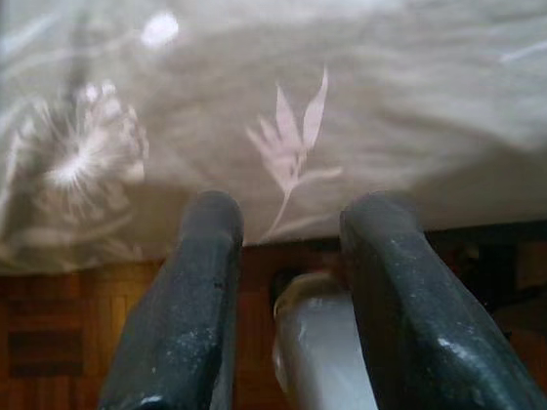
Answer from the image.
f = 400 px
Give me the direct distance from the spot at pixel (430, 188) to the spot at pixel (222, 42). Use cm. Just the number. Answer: 15.0
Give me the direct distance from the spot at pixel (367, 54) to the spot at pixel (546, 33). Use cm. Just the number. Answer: 9.6
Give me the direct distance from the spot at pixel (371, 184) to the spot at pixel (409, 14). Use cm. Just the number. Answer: 9.8
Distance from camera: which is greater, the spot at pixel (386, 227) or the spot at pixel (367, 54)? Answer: spot at pixel (367, 54)
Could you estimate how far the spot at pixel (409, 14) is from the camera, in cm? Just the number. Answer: 21.8
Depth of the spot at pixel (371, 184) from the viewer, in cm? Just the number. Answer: 23.8
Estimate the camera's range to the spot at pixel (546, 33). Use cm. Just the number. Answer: 21.5
